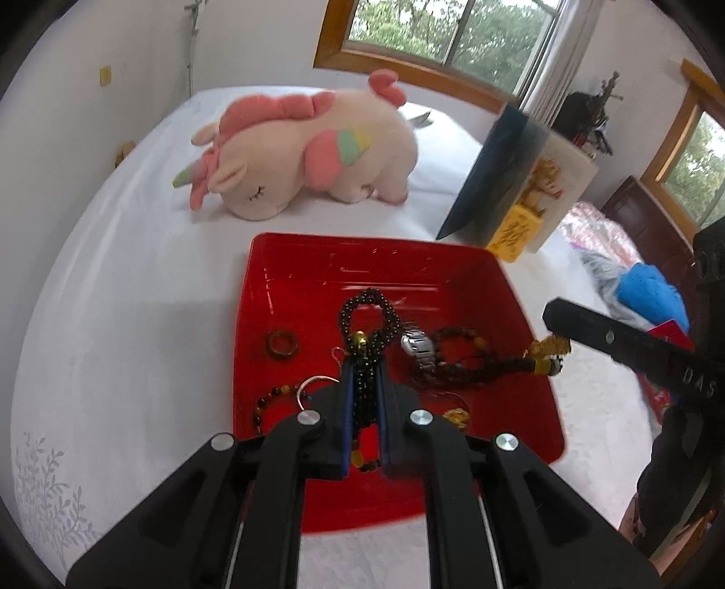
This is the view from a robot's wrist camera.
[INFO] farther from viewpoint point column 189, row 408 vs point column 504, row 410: point column 504, row 410
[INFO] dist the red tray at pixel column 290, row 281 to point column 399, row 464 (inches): 9.5
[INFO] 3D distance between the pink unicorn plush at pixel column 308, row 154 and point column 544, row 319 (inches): 10.3
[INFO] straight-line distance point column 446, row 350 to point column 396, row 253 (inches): 4.4
